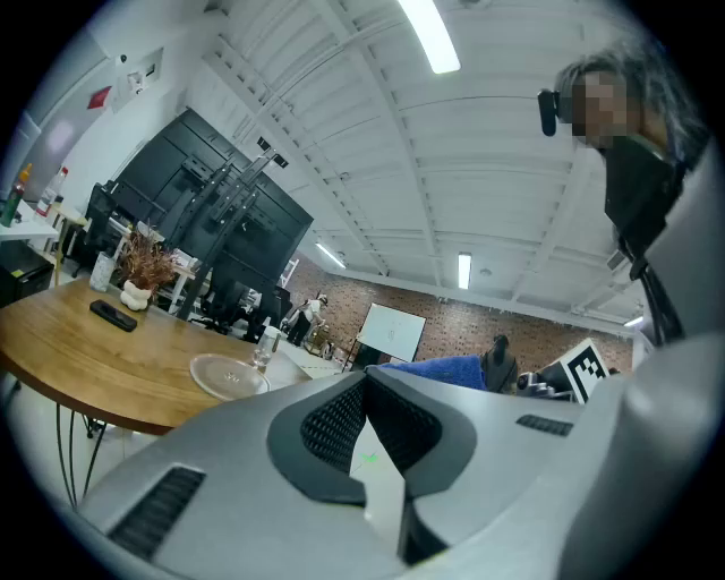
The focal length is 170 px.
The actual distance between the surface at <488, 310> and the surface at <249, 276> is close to 4.2 m.
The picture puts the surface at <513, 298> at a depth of 3.0 m.
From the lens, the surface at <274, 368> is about 0.6 m away.
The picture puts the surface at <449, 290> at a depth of 3.8 m.
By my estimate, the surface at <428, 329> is 3.6 m from the camera.
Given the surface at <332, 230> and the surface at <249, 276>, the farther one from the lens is the surface at <332, 230>.
